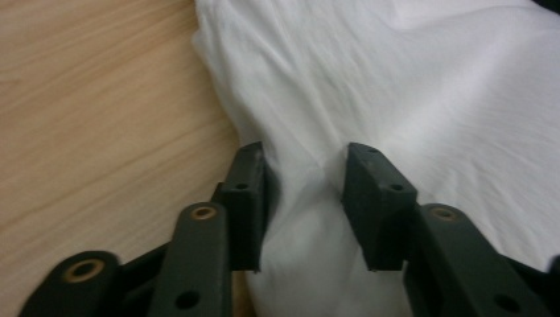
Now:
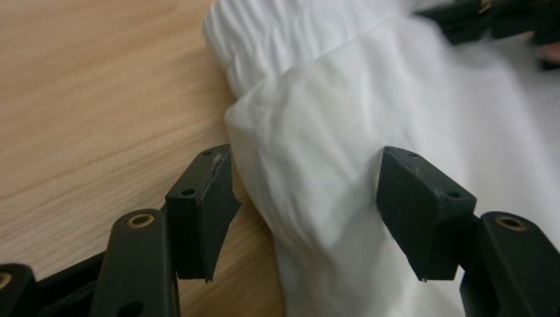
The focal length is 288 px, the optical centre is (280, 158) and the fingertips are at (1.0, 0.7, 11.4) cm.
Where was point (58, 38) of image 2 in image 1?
[84, 44]
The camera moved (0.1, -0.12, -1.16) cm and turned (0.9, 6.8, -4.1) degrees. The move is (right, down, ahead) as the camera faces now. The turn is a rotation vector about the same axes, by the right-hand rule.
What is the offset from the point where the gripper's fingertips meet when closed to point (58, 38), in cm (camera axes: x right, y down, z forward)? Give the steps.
Match in image 1: (84, 44)
Lens distortion: small
With the camera's turn undone = (84, 44) rotated by (-0.9, -6.8, 4.1) degrees = (41, 23)
Shift in x = 41 - 58 = -17 px
Pixels from centre = 41 - 280 = -239 px
Depth = (focal length * move right - pixels from centre * move ahead) / shift = (288 * 0.1 - (-239) * (-1.16)) / (-17) = (28.8 - 277.24) / (-17) = -248.44 / (-17) = 14.6 cm
Right of the camera ~ -11.4 cm
Down from the camera ~ -6.2 cm
Offset = (right, down, depth) - fingertips = (-11.4, -6.2, 14.6) - (1.0, 0.7, 11.4) = (-12.4, -6.9, 3.2) cm
If I closed now, would that point be between the fingertips? no
